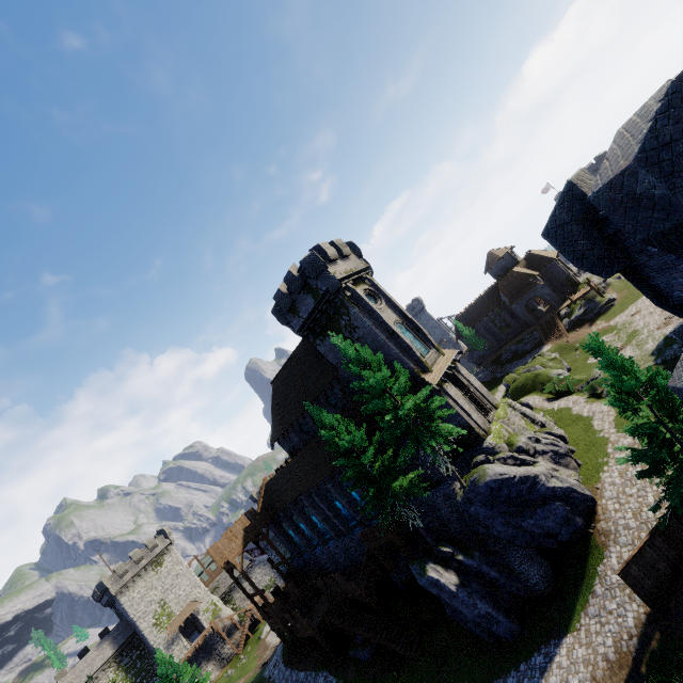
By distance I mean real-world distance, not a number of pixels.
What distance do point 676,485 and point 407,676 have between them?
2282cm

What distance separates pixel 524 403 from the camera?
30.9 m

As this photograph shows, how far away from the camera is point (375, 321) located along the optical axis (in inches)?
1109

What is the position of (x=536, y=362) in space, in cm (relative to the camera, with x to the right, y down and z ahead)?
(2631, 281, 4612)

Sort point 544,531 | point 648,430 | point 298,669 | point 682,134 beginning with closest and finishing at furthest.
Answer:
1. point 682,134
2. point 648,430
3. point 544,531
4. point 298,669

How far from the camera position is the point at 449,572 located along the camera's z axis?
23.0 metres

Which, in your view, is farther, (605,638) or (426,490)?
(426,490)

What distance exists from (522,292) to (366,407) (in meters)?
45.2

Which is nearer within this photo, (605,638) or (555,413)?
(605,638)

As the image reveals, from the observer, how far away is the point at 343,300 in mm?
28000

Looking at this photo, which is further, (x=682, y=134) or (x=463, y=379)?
(x=463, y=379)

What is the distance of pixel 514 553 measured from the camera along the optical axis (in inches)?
890

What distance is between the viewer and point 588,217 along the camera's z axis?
25.0ft

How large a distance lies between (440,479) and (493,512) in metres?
4.93

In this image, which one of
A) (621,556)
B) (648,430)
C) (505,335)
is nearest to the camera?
(648,430)

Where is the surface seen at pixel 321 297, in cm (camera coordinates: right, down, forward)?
(-163, -366, 2820)

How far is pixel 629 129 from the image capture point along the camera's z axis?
575 cm

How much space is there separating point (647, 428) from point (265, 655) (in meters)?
56.1

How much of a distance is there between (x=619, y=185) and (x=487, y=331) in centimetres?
6359

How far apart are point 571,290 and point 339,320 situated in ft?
151

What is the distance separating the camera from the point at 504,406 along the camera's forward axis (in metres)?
29.5

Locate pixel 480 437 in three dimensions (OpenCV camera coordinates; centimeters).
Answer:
(1056, 725, 2591)

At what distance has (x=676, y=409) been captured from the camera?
48.2 feet
